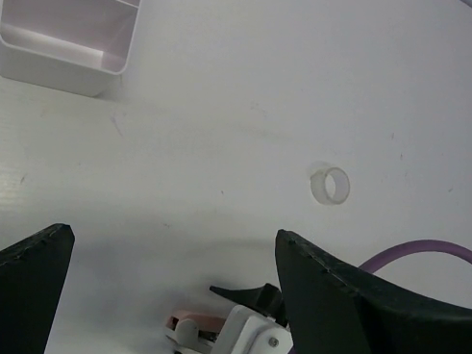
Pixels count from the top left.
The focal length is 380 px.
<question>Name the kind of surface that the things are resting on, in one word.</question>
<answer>Table</answer>
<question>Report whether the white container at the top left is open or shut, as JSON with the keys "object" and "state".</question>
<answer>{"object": "white container", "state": "open"}</answer>
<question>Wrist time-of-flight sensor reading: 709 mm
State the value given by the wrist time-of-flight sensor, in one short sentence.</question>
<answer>The wrist time-of-flight sensor reads 709 mm.</answer>
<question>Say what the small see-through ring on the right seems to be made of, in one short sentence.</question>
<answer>The small ring seems to be made of clear plastic.</answer>
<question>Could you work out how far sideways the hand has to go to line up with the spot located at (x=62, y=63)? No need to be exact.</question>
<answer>Left by 4 inches</answer>
